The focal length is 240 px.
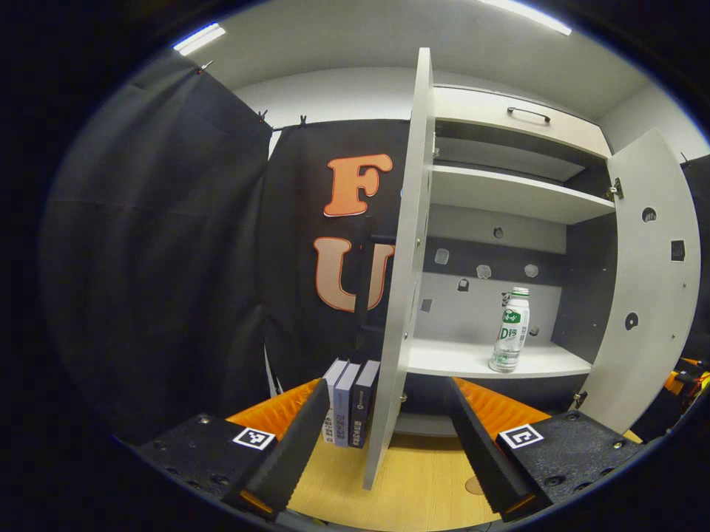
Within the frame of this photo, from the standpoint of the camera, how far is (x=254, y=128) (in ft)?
2.78

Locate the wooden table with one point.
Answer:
(420, 480)

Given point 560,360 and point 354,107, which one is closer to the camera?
point 560,360

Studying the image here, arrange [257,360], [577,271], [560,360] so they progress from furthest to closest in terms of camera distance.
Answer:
[257,360] > [577,271] > [560,360]

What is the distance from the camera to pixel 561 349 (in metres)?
0.46

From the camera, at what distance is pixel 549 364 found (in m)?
0.37

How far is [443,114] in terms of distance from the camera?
16.22 inches

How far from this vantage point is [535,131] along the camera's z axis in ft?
1.12

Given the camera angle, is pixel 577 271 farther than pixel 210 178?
No

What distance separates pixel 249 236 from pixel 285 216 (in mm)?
184

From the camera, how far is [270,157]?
98.0 centimetres

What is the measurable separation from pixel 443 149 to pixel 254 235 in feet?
2.52

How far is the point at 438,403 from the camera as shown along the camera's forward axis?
507 millimetres

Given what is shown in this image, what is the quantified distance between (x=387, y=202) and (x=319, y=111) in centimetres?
79.2

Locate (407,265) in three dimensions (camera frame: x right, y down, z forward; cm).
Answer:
(4.0, 0.0, 18.0)

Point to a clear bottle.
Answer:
[512,330]

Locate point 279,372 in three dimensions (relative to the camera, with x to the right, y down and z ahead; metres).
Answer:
(-0.357, 0.535, 0.927)

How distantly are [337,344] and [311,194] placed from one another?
0.72 metres

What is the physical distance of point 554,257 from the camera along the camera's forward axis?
0.56m
